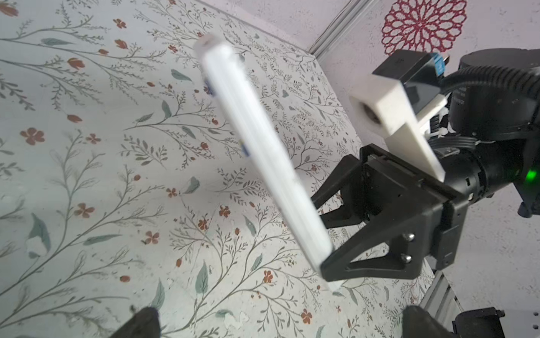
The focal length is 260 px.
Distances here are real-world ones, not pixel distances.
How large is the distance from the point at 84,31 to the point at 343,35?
729 mm

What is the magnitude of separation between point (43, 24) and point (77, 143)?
0.15m

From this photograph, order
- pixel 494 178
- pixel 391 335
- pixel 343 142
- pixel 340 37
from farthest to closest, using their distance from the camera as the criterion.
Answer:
pixel 340 37, pixel 343 142, pixel 391 335, pixel 494 178

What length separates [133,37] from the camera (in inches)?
15.20

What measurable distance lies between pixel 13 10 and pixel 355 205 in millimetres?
411

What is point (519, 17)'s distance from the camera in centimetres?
54.5

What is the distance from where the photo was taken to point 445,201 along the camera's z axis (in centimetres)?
16.9

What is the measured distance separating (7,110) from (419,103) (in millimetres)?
343

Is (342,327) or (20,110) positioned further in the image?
(342,327)

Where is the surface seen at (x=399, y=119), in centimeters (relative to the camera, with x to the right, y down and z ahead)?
(8.2, -2.9, 15.7)

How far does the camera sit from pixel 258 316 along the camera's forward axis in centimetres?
29.3

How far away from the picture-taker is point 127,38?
37.8cm

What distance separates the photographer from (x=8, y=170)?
0.23 m

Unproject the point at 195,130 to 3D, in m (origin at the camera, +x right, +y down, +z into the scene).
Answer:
(-0.105, -0.051, 0.373)

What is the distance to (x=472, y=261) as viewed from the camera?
0.63 metres

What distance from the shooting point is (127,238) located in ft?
0.83

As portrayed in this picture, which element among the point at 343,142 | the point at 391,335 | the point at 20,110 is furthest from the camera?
the point at 343,142

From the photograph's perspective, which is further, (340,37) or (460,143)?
(340,37)

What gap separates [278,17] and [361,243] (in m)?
0.71

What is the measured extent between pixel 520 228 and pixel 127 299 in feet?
2.56

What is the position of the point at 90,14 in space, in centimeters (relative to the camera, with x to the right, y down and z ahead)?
(-23.7, -19.3, 35.9)

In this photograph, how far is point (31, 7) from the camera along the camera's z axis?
31.0cm

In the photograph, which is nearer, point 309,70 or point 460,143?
point 460,143
